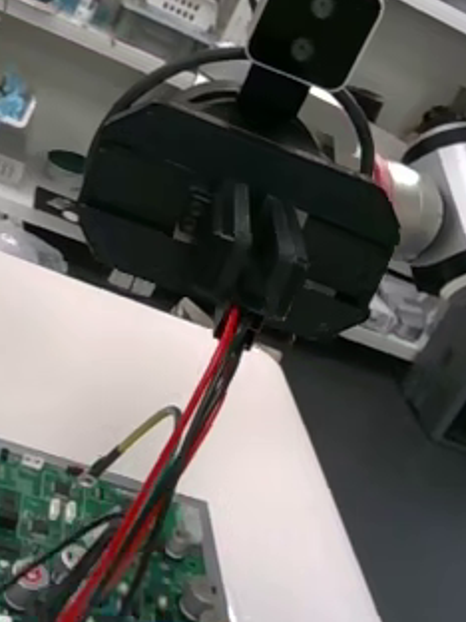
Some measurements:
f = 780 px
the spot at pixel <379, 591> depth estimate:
2.09m.
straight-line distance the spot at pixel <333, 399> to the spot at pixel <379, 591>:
0.98m.
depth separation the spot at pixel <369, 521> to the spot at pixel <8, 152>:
0.37m.
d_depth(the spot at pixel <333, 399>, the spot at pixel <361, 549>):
0.78m.
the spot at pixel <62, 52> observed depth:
2.61m.
